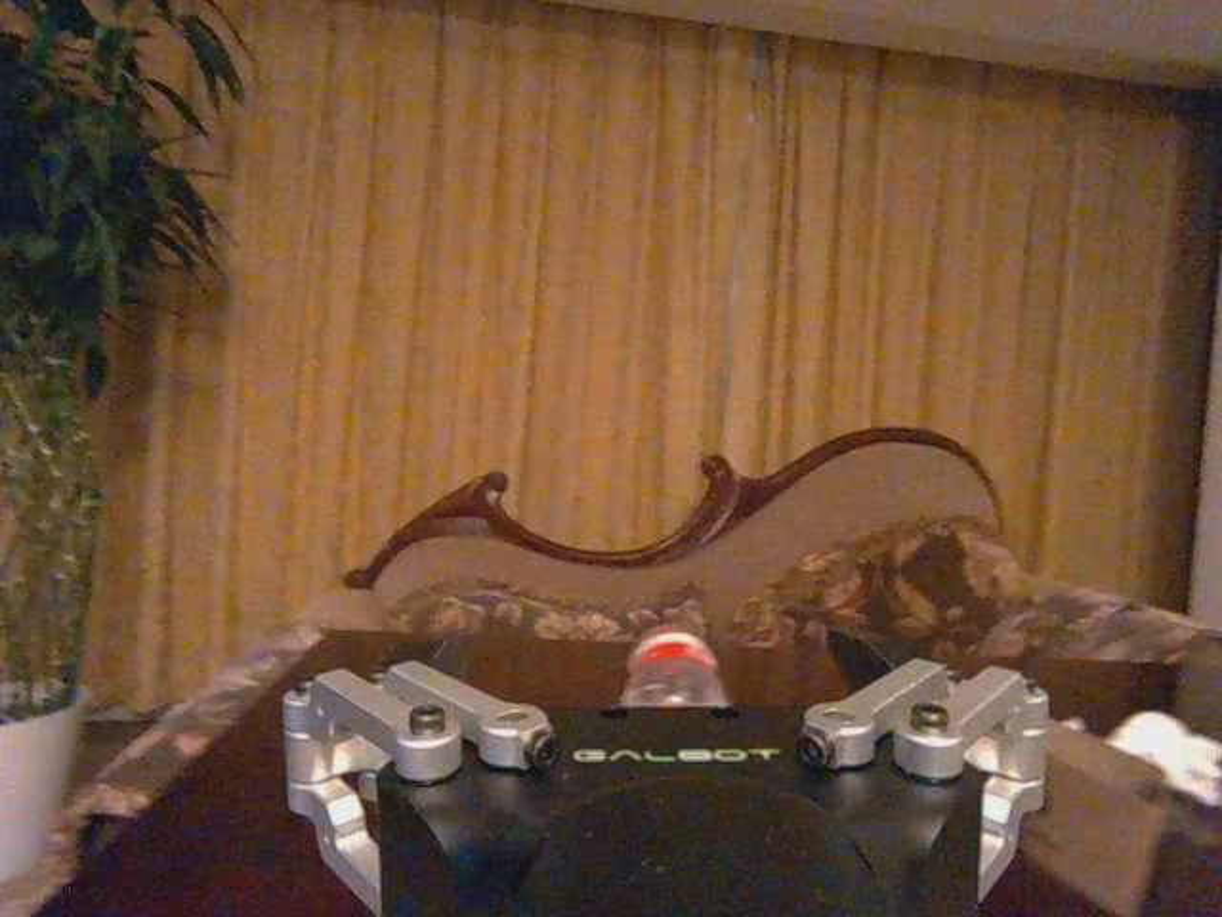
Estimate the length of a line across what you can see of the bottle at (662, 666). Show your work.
Real span ~ 6.0 cm
Endpoints: (627, 666), (718, 666)
Apparent span = 718 - 627 = 91 px
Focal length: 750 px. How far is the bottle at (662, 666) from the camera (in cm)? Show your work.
Distance = focal length * real span / apparent span = 750 * 6.0 / 91 = 49.5 cm
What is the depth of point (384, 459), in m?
2.349
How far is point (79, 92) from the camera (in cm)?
166.4
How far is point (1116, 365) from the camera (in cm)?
263.0
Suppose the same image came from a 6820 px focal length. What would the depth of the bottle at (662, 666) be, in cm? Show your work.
Distance = focal length * real span / apparent span = 6820 * 6.0 / 91 = 449.7 cm
